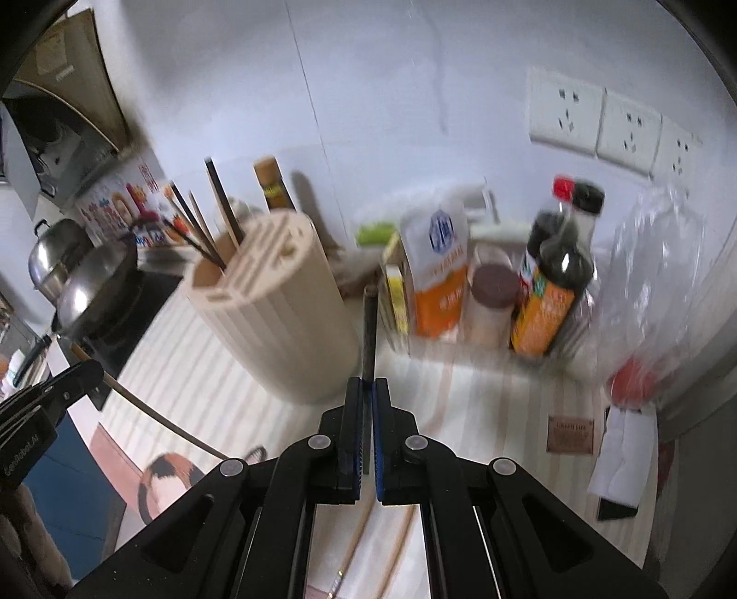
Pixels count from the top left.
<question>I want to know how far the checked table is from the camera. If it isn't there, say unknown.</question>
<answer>unknown</answer>
